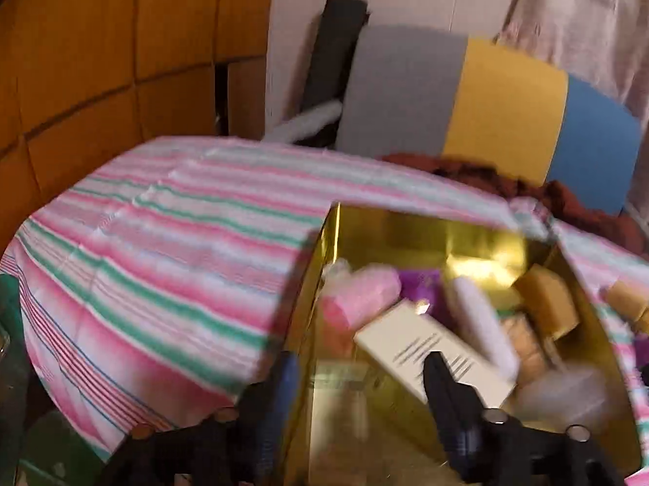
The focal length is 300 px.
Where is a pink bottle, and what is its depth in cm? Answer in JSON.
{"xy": [356, 298], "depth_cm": 23.6}
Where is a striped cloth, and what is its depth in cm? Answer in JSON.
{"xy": [159, 276], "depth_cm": 26.8}
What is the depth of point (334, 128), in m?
1.02
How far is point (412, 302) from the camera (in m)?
0.25
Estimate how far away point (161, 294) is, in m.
0.25
